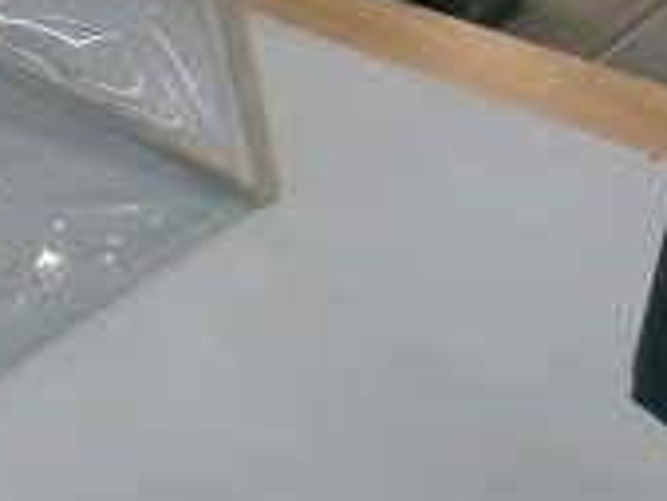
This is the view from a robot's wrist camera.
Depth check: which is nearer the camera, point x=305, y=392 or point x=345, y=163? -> Point x=305, y=392.
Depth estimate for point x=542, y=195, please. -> 37.2 cm.
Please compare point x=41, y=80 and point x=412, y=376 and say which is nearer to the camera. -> Point x=412, y=376.
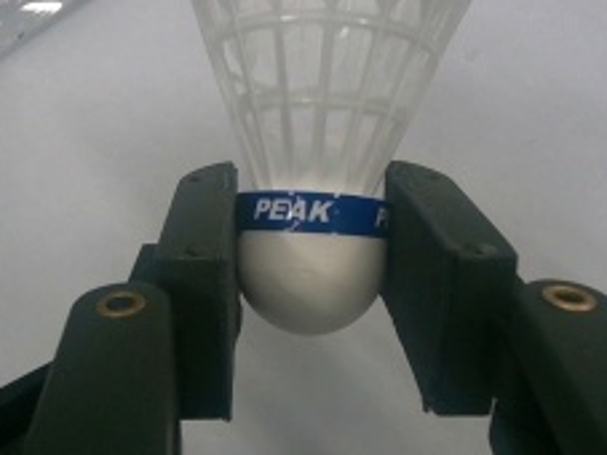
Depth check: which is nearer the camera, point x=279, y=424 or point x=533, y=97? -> Point x=279, y=424.
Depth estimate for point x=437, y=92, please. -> 18.0 cm.
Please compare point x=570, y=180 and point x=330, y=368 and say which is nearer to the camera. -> Point x=330, y=368.
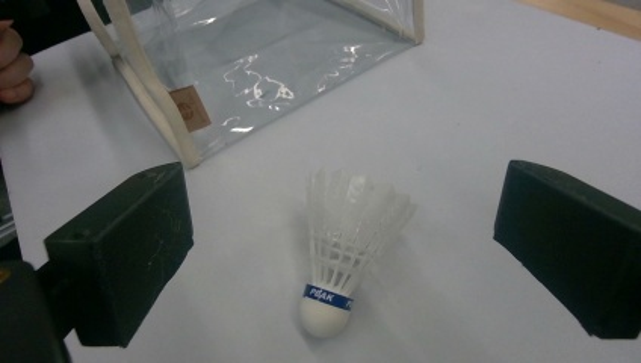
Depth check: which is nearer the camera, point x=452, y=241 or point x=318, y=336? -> Point x=318, y=336.
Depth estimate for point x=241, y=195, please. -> 23.2 cm.
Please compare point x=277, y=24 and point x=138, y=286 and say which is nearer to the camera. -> Point x=138, y=286.
